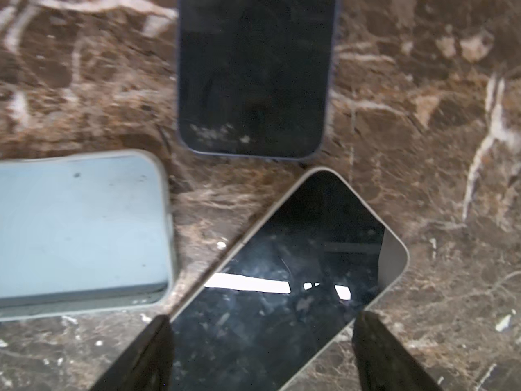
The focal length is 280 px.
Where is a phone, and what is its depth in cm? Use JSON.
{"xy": [320, 258], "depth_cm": 14.1}
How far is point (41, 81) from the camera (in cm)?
12.9
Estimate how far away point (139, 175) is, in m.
0.14
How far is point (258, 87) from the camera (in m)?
0.13
